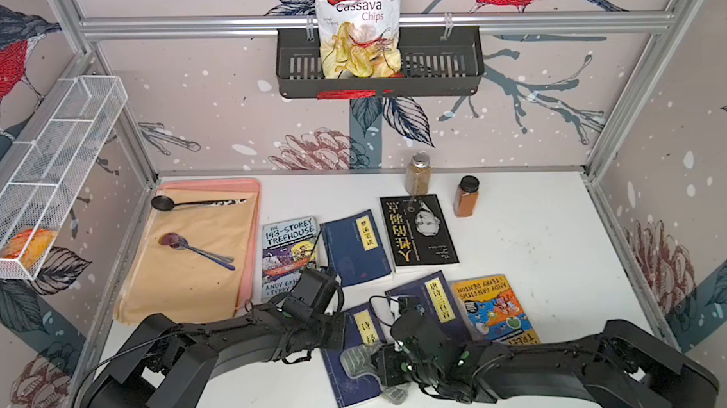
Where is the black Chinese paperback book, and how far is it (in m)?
(418, 234), 1.087 m
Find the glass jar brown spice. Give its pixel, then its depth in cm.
(419, 169), 111.9 cm
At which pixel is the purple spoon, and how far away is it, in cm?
(172, 239), 108.2 cm
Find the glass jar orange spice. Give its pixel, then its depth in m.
(466, 196), 1.081 m
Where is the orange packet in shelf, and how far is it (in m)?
(29, 246), 0.654 m
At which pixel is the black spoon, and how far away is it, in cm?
(162, 202), 114.2 cm
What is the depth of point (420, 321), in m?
0.701
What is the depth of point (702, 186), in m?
0.900
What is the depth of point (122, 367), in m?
0.479
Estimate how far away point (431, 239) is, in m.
1.091
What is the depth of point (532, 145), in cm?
123.4
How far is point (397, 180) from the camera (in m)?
1.205
